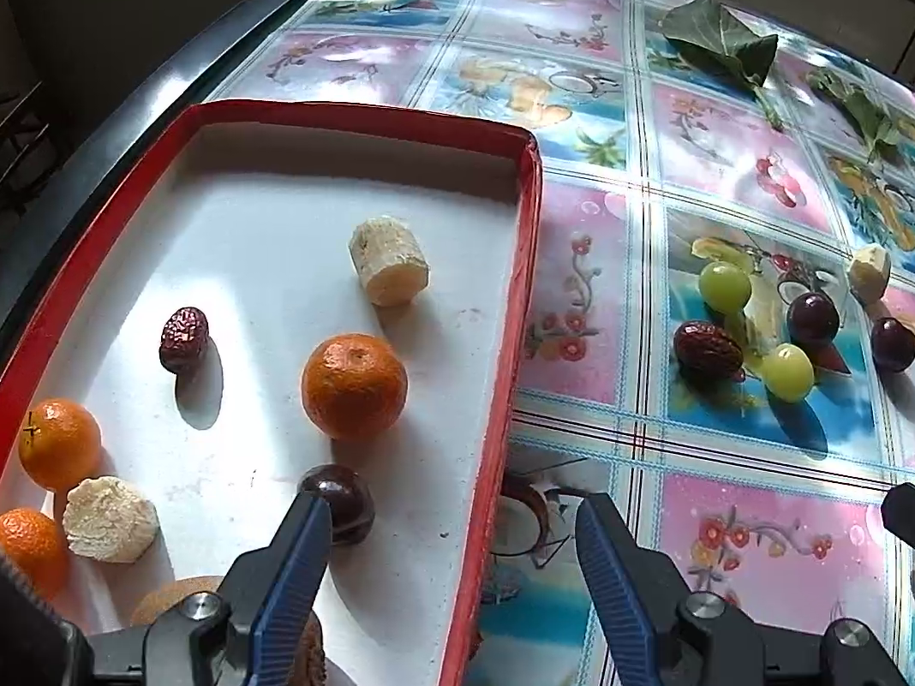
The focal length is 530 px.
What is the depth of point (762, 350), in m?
0.220
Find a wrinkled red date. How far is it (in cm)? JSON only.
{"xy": [185, 330], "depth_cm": 18.9}
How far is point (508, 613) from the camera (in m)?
0.163
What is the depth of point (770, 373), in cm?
20.0
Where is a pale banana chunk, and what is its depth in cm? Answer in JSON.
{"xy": [385, 252], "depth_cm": 20.1}
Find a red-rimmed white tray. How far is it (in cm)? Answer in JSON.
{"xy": [242, 205], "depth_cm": 24.9}
